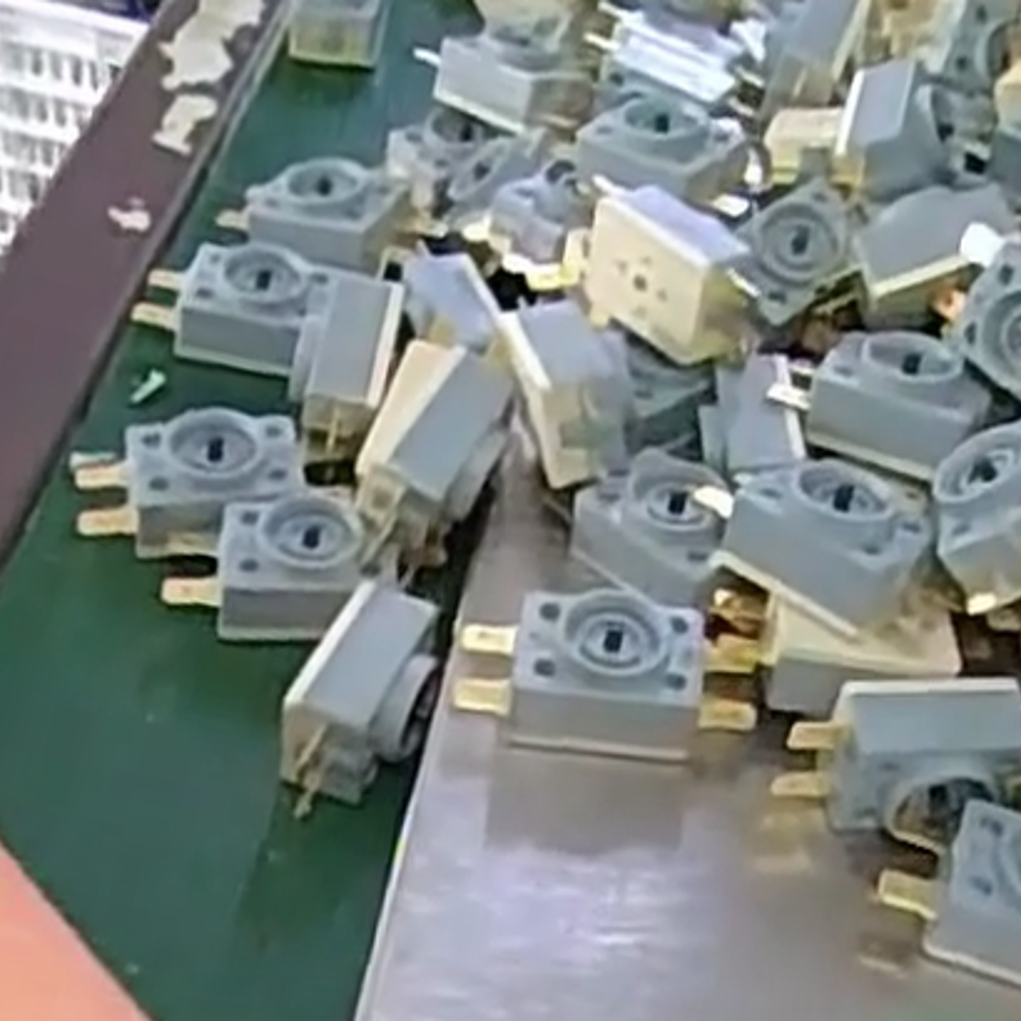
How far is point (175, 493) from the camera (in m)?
0.39
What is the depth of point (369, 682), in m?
0.35
